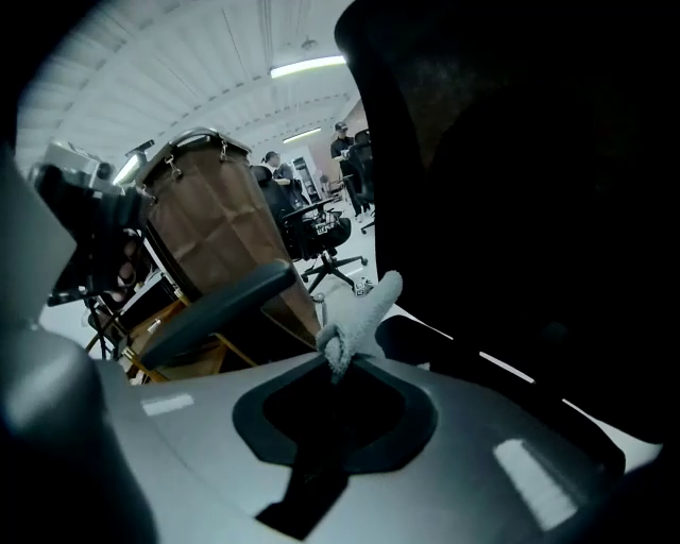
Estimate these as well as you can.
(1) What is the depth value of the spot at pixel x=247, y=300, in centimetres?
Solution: Estimated at 17.1 cm.
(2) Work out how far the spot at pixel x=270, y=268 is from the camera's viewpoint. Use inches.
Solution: Somewhere near 7.7 in.
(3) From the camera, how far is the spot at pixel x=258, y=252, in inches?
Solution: That's 19.6 in.
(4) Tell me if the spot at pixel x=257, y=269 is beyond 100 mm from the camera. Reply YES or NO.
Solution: YES
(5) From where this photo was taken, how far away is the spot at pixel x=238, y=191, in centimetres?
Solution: 46.0 cm or so.
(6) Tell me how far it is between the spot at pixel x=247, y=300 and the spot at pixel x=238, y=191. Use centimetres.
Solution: I get 48.5 cm.
